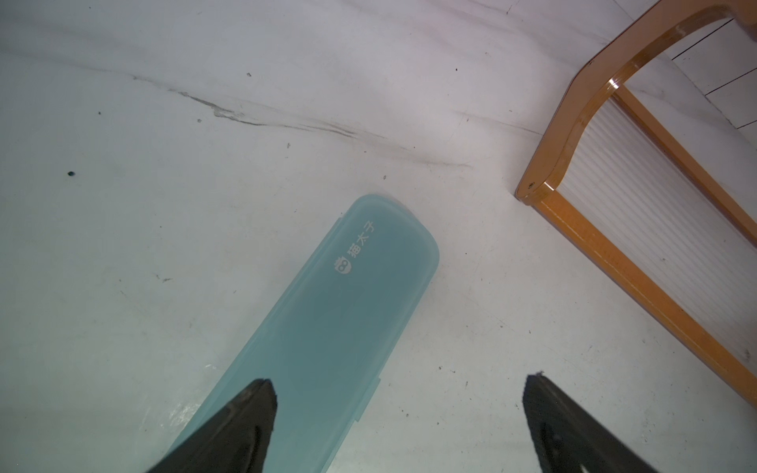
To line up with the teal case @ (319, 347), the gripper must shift left.
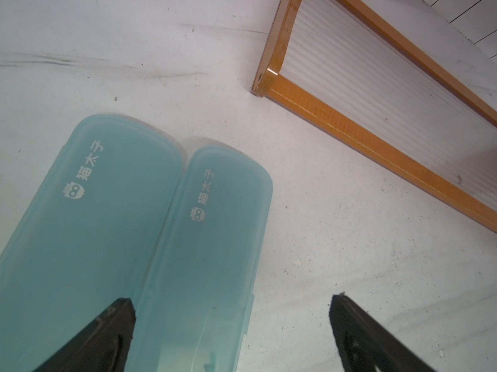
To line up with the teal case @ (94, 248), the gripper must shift left.
